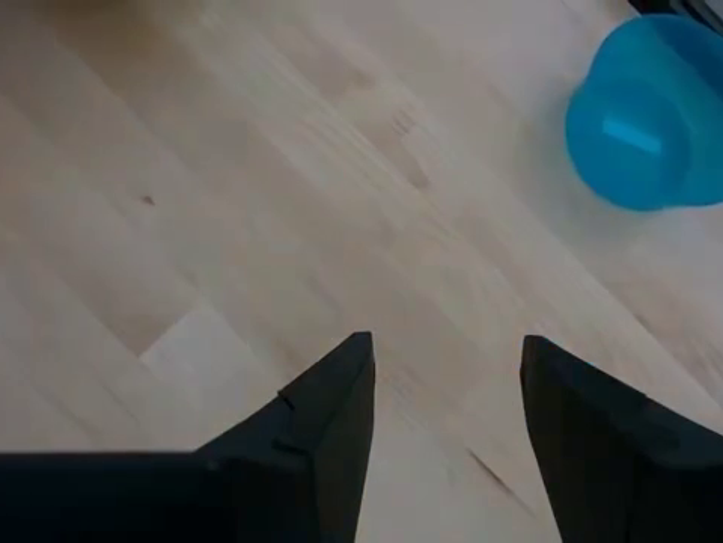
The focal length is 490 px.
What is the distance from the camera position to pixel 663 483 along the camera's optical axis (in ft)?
0.173

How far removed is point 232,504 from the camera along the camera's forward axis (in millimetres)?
40

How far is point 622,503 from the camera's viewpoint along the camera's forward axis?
0.201 feet

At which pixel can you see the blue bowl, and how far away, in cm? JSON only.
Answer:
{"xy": [658, 112], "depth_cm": 31.5}

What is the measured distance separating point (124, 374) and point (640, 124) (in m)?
0.350

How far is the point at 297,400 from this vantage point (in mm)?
74

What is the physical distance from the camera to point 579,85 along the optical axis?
0.319 m

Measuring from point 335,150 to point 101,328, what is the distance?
0.524 feet

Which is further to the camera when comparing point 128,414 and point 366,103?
point 366,103

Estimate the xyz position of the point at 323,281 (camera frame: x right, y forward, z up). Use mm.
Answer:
(-21, 279, -6)

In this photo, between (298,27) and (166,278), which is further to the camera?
(298,27)

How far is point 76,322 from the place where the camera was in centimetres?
26.0

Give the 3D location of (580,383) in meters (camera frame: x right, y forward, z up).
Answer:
(0.035, 0.076, -0.018)

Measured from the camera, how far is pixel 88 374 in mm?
257

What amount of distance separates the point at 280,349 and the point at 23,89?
0.655 feet

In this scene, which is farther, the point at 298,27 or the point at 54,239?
the point at 298,27

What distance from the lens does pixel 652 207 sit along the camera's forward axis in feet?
0.978

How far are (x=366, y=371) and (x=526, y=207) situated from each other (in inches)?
9.59
